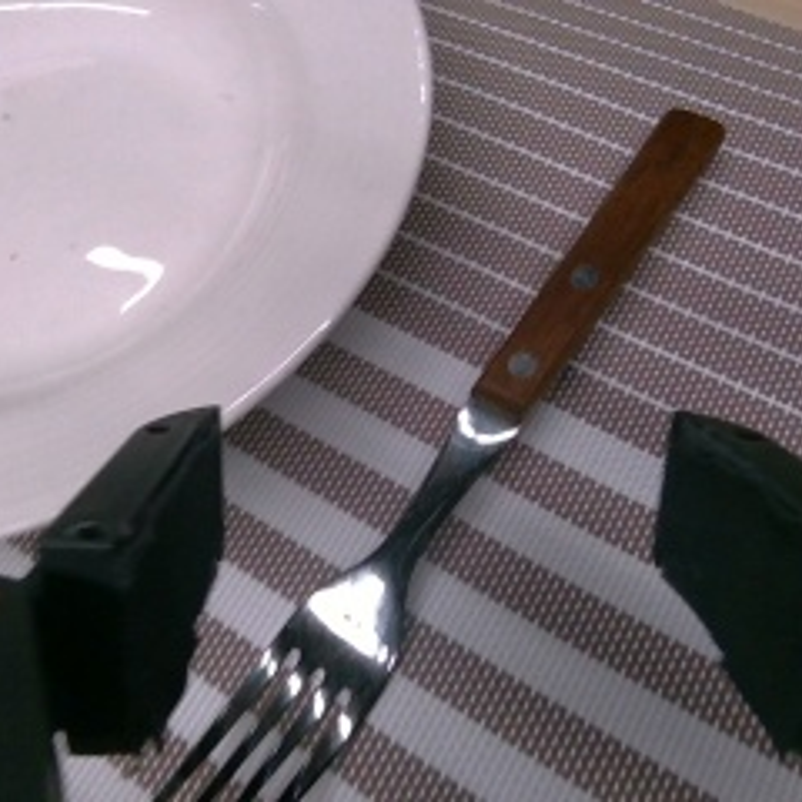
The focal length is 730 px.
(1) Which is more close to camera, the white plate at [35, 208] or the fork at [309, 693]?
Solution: the fork
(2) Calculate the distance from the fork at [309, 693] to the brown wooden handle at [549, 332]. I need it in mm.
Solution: approx. 94mm
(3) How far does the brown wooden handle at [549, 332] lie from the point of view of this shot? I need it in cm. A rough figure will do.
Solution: approx. 17cm
